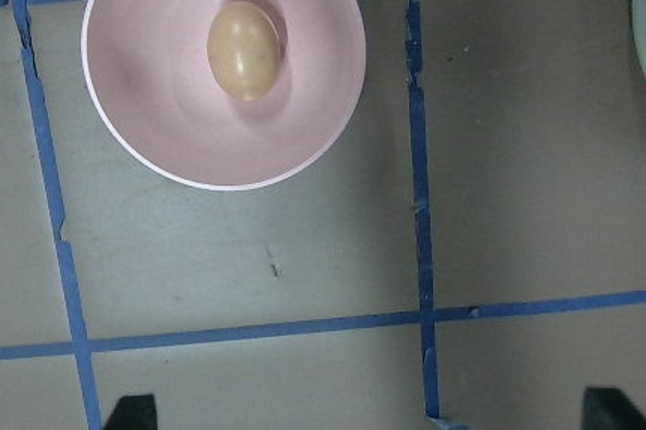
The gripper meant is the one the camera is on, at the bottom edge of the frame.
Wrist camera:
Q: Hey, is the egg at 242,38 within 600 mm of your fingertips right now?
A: yep
